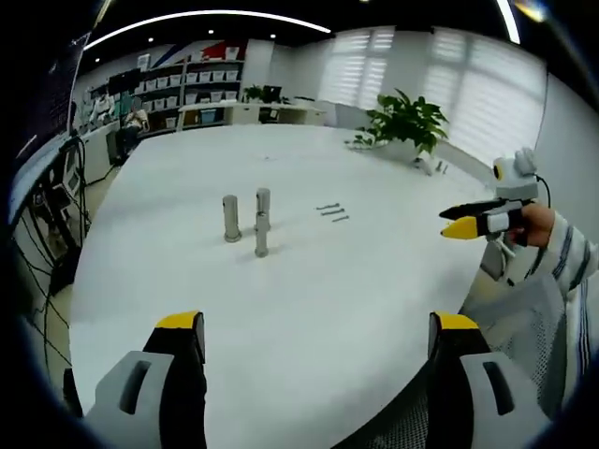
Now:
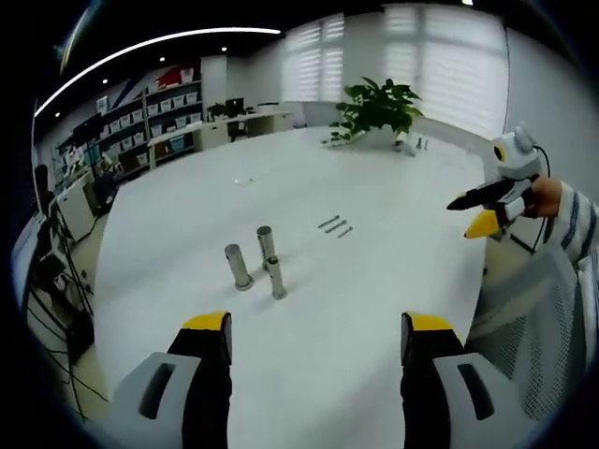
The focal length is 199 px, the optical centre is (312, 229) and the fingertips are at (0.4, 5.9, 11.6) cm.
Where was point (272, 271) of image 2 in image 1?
[258, 225]
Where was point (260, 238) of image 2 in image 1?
[258, 198]
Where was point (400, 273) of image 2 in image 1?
[385, 266]
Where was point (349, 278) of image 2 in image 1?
[333, 257]
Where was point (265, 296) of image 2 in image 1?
[248, 251]
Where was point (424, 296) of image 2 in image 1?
[407, 293]
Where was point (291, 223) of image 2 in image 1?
[292, 198]
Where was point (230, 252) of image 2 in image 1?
[227, 201]
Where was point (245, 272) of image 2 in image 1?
[236, 225]
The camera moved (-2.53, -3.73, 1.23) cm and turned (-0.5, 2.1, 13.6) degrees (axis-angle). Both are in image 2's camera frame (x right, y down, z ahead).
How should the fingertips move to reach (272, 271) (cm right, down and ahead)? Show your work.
Same point in image 1: (258, 225)
Lens distortion: small
With the camera's turn undone = (258, 225) rotated by (0.5, -2.1, -13.6) degrees = (251, 237)
Shift in y = 237 − 271 = -34 px
Pixels from centre = 237 − 229 = 8 px
Depth = (focal length × move down − pixels from centre × move ahead) ÷ shift = (199 × (-3.73) − 8 × 1.23) ÷ (-34) = (-742.27 − 9.84) ÷ (-34) = -752.11 ÷ (-34) = 22.1 cm
Right of the camera ≈ -4.6 cm
Down from the camera ≈ 4.8 cm
From the fingertips = (right, down, depth) − fingertips = (-4.6, 4.8, 22.1) − (0.4, 5.9, 11.6) = (-5.0, -1.1, 10.5) cm
Is that point where the fingertips would close? no
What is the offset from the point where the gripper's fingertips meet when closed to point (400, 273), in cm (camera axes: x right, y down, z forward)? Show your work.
Same point in image 1: (385, 266)
Lens distortion: too large to triangulate
Depth by eye ≈ 27.2 cm
Right of the camera ≈ 13.1 cm
Down from the camera ≈ 6.6 cm
From the fingertips = (right, down, depth) − fingertips = (13.1, 6.6, 27.2) − (0.4, 5.9, 11.6) = (12.7, 0.7, 15.6) cm
Is that point where the fingertips would close? no
